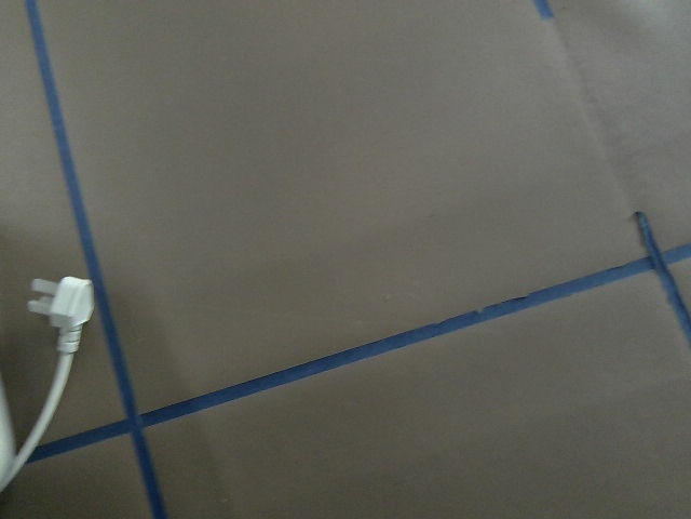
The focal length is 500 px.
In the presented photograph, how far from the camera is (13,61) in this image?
1.381 ft

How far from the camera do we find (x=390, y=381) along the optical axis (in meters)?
0.35

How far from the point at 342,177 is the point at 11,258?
0.27m

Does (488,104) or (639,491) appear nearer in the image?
(639,491)

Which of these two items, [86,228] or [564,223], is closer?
[564,223]

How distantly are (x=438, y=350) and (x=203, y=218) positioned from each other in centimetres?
20.2

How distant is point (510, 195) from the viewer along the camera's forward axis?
0.37 meters

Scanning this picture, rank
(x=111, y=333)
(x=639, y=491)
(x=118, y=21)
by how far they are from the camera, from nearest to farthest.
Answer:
(x=639, y=491) < (x=111, y=333) < (x=118, y=21)

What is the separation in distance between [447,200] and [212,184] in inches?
7.13

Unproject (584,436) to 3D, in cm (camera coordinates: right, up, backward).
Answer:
(16.2, -11.8, -34.1)

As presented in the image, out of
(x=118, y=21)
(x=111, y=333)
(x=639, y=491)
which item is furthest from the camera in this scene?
(x=118, y=21)

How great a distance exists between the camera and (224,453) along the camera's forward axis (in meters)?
0.35

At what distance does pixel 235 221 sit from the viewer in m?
0.38

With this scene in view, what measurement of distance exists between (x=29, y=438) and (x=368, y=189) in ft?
1.00

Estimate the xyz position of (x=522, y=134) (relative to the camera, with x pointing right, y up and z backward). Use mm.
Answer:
(134, 97, -381)

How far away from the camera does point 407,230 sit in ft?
1.23

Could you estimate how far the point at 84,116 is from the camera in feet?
1.34

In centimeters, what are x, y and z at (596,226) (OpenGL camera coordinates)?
(18.2, 2.6, -36.5)

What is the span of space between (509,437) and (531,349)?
0.06 meters

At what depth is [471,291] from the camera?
0.36 meters

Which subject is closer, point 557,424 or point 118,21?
point 557,424

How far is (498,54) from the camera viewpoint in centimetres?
39.5

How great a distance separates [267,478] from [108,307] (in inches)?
6.79
